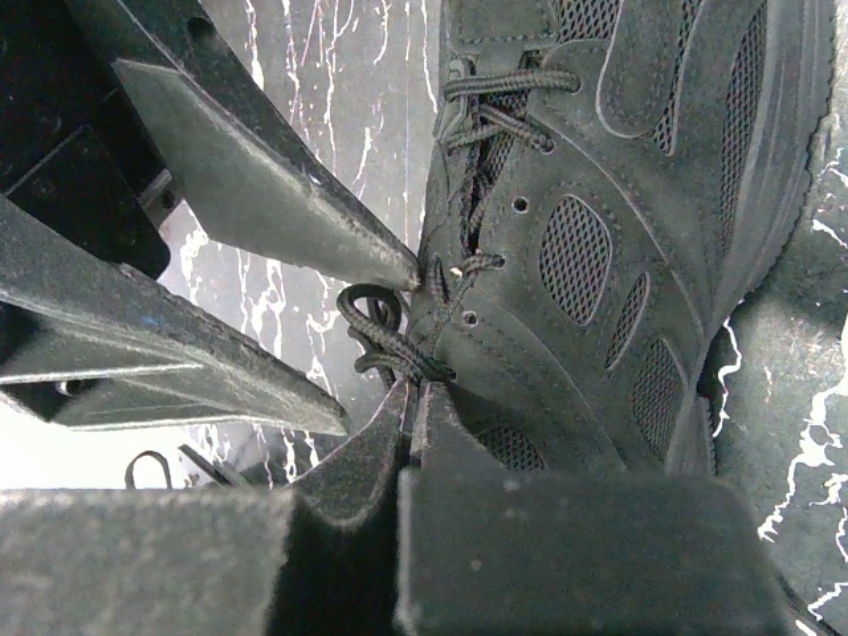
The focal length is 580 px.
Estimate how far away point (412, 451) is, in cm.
9.8
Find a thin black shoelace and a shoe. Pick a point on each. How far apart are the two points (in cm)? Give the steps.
Thin black shoelace: at (395, 357), depth ≈ 14.5 cm
Shoe: at (632, 111), depth ≈ 13.3 cm
Gap in the image plane ≈ 8.1 cm
Depth gap = 14.5 - 13.3 = 1.2 cm
Distance = √(gap in the image plane² + depth gap²) = √(8.1² + 1.2²) = 8.2 cm
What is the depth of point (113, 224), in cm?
14.4
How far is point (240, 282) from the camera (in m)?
0.419
